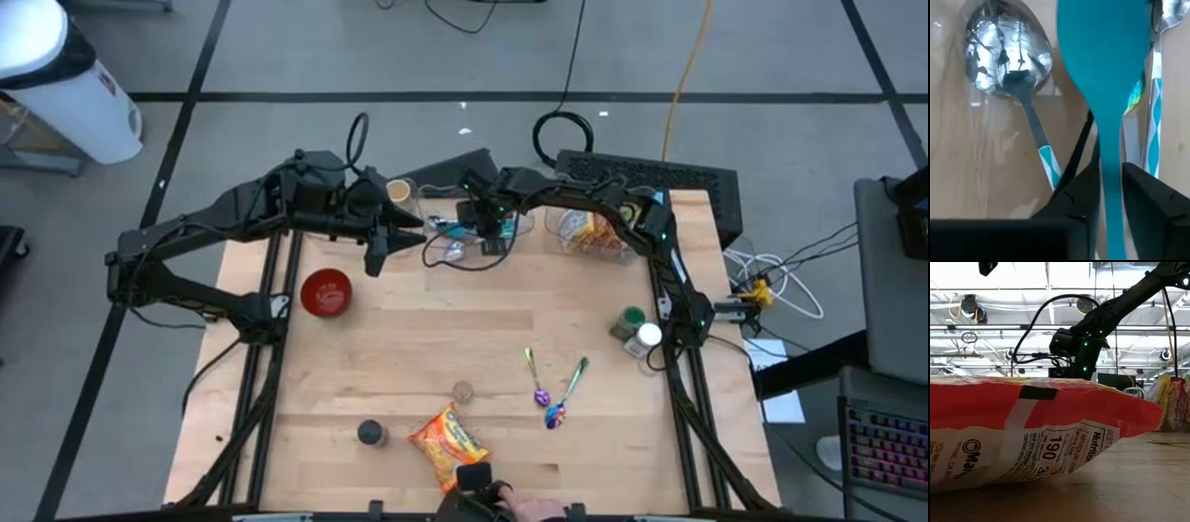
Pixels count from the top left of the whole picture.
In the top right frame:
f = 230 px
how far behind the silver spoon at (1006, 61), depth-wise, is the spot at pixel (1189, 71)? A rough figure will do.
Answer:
22 mm
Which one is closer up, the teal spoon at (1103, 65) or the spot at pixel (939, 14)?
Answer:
the teal spoon at (1103, 65)
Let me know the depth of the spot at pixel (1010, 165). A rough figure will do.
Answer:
133 mm
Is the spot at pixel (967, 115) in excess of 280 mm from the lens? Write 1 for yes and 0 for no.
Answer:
0
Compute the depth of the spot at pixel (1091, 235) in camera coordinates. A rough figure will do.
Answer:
66 mm
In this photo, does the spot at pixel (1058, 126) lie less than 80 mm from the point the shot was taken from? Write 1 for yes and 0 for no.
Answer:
0
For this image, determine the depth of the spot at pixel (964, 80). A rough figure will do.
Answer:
129 mm
